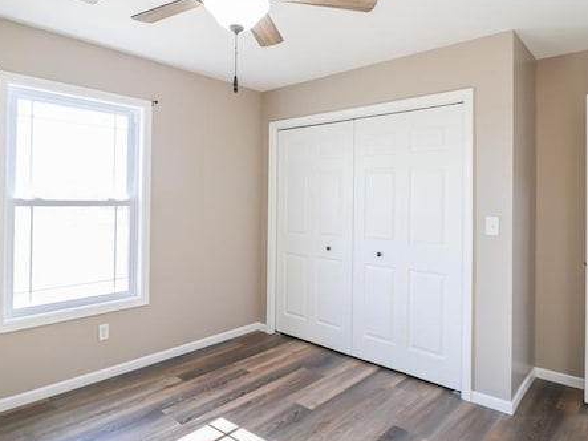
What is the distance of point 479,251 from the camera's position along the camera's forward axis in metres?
2.78

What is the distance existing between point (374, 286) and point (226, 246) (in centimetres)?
146

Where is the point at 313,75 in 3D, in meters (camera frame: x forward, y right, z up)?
(3.57, 0.18, 1.32)

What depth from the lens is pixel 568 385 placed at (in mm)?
3068

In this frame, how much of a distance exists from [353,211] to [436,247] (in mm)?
778

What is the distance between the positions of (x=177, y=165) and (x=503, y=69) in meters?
2.58

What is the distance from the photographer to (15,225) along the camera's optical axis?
260cm

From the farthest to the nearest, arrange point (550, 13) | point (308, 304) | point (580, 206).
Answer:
point (308, 304) > point (580, 206) > point (550, 13)

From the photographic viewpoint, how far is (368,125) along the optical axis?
11.0ft

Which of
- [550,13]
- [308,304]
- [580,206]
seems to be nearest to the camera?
[550,13]

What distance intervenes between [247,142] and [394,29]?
6.23ft

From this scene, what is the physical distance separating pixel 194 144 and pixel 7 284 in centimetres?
175

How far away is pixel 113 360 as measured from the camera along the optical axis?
3089 millimetres

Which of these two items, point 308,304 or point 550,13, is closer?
point 550,13

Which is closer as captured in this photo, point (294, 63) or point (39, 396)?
point (39, 396)

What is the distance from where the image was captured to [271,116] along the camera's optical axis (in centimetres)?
410

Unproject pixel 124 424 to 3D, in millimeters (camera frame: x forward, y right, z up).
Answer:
(2445, -1022, -1220)

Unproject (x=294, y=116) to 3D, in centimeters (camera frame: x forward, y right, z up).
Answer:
(389, 0, 103)

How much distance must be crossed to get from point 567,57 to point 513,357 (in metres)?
2.25

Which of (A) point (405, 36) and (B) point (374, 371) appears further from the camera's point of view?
(B) point (374, 371)

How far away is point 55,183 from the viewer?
9.13 feet

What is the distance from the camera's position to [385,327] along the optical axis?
10.9 feet

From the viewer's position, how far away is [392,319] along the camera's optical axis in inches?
129
